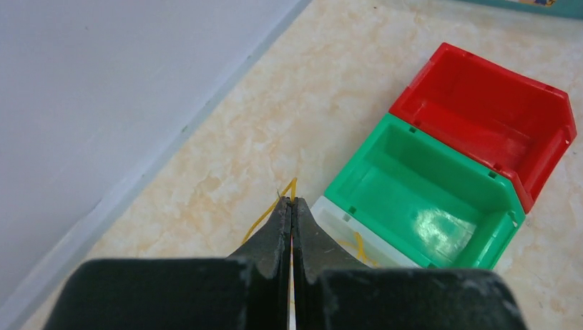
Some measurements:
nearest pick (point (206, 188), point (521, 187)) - point (521, 187)
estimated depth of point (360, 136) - 0.428 m
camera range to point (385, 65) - 0.464 m
